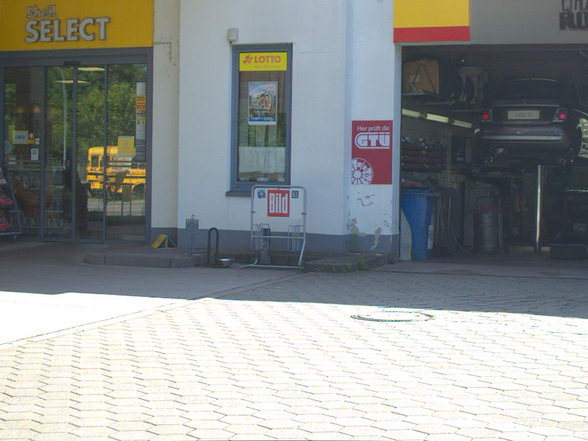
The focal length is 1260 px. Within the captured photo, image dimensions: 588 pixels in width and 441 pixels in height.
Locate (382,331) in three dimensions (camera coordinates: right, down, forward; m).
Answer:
(0.70, 0.87, 10.03)

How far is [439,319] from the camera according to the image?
35.0 feet

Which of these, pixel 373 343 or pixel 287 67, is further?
pixel 287 67

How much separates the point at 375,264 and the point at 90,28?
6467 mm

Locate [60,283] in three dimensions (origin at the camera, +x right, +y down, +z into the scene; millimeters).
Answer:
(-2506, 674, 13471)

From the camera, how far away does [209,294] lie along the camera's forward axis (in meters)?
12.6

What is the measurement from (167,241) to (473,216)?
23.9ft

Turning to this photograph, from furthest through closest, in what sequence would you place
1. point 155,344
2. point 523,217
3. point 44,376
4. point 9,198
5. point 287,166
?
point 523,217, point 9,198, point 287,166, point 155,344, point 44,376

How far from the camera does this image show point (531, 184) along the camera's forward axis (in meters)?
24.3

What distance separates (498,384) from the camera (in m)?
7.88

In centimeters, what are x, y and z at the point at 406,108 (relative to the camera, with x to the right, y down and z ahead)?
(159, -157, 1782)

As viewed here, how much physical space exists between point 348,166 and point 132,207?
3914 millimetres

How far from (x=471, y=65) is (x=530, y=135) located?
5.40 feet

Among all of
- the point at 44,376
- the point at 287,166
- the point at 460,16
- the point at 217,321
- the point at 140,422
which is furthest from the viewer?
the point at 287,166

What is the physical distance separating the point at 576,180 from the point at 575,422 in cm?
1873

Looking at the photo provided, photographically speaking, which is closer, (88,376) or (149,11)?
(88,376)

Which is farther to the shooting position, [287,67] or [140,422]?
[287,67]

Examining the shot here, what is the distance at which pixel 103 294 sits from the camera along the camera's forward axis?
41.2ft

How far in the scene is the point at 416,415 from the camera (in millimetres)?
6854

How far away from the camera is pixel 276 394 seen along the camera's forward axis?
24.3ft

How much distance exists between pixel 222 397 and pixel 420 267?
8.53m

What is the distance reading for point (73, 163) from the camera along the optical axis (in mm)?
23034

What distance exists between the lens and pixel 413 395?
7441 millimetres
